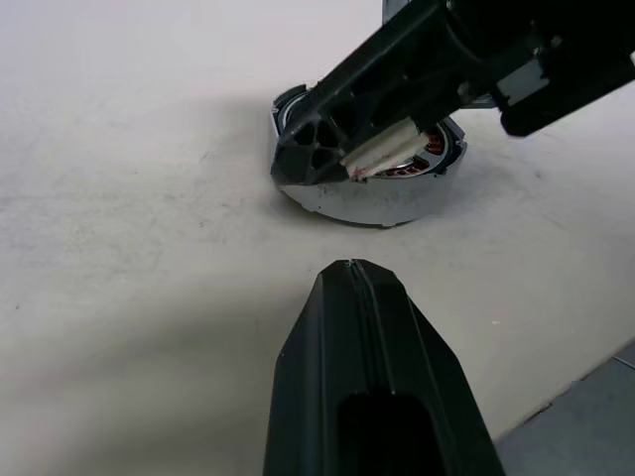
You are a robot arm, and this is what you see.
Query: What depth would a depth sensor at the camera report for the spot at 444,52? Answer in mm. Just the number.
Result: 105
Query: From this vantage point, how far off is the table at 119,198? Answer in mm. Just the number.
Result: 165
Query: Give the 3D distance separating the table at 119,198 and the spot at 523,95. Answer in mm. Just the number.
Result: 156
